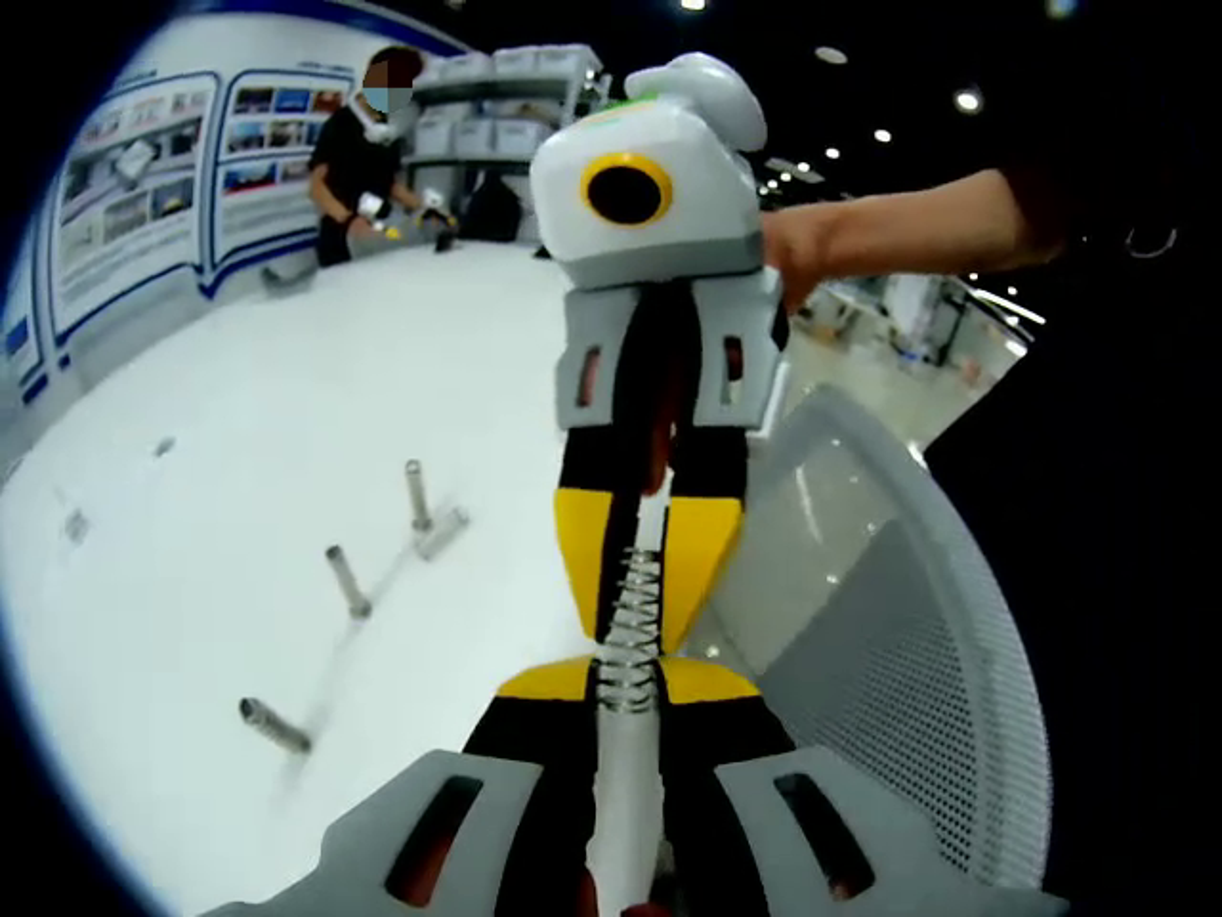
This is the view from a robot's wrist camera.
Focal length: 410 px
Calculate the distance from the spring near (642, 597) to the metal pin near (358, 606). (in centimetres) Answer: 19.4cm
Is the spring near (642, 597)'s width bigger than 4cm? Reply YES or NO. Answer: NO
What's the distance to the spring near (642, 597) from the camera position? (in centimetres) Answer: 11.8cm
